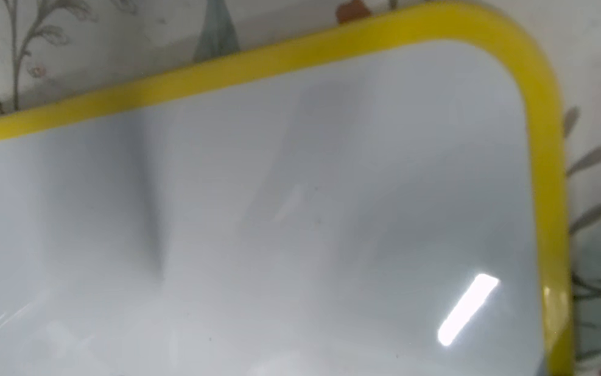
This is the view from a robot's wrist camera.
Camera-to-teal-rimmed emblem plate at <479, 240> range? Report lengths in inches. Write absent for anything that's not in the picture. absent
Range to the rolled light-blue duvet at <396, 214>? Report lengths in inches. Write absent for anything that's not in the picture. absent
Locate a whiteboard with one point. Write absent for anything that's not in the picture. <279, 204>
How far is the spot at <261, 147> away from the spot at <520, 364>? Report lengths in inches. The distance is about 3.2 in.
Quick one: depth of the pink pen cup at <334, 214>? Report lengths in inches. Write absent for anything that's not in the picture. absent
